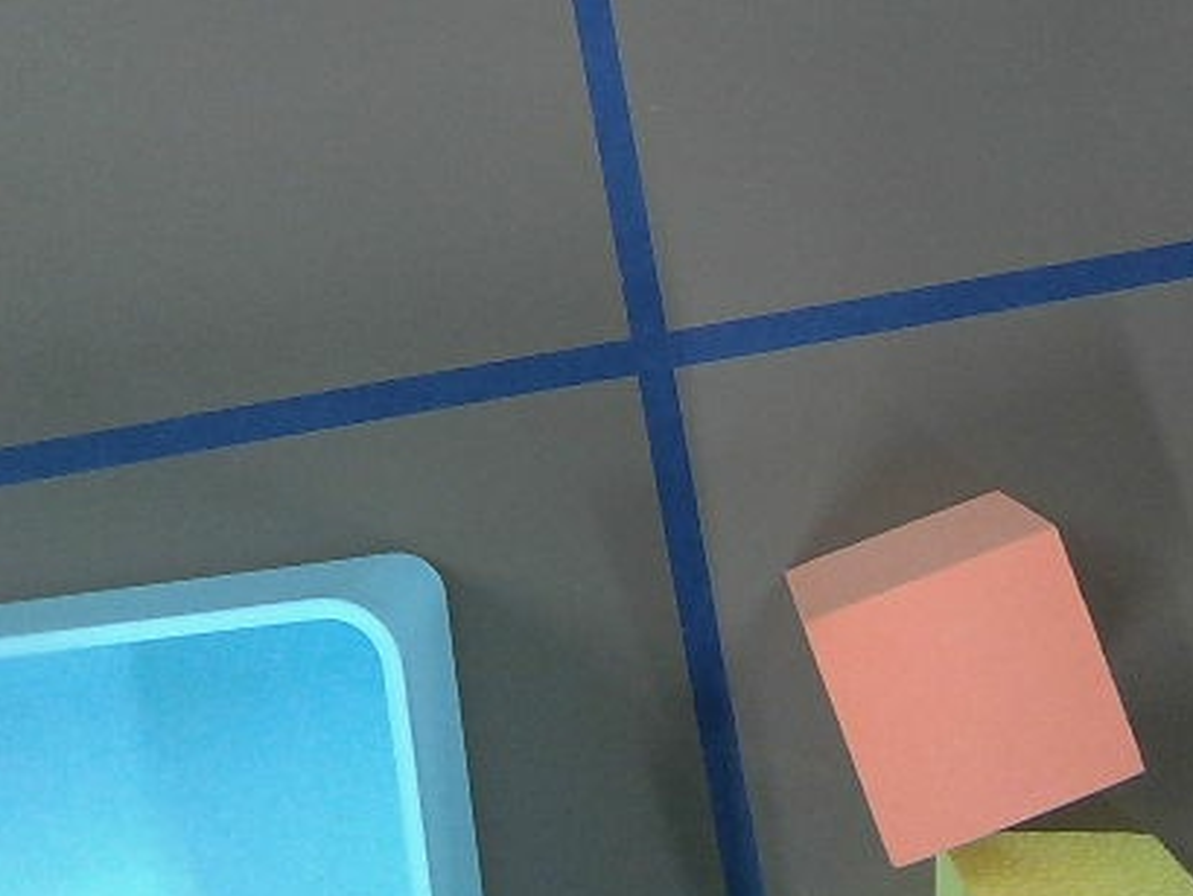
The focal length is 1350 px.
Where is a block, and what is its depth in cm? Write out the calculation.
Pixel: (961, 658)
Edges: (909, 526), (1020, 821)
Size in pixels = √((1020 − 909)² + (821 − 526)²) = 315 px
Actual size ≈ 7.6 cm
Depth = focal length × actual size ÷ size in pixels = 1350 × 7.6 ÷ 315 = 32.6 cm
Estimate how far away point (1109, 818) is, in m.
0.372
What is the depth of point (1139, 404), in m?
0.373
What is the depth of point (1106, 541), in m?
0.373
